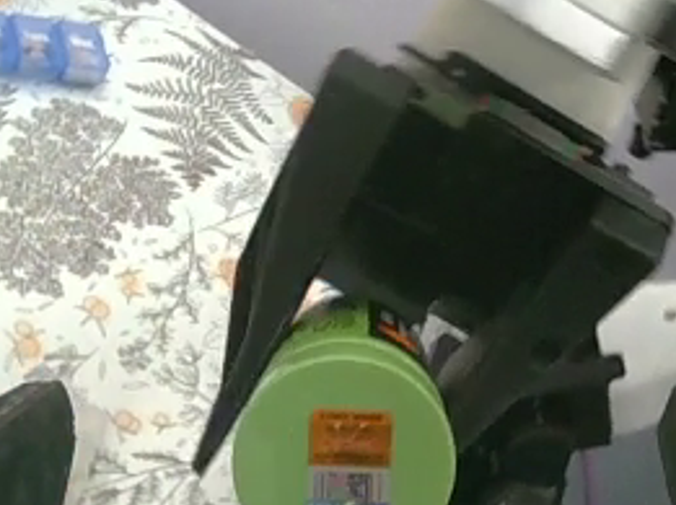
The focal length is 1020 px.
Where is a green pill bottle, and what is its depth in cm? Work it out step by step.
Position in the image: (340, 459)
Edge pixels: (258, 390), (448, 496)
Span in pixels = √((448 − 258)² + (496 − 390)²) = 218 px
Actual span ≈ 4.8 cm
Distance = focal length × actual span / span in pixels = 1020 × 4.8 / 218 = 22.5 cm
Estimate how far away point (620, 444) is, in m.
0.70
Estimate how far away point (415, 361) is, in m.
0.24
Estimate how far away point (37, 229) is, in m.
0.55
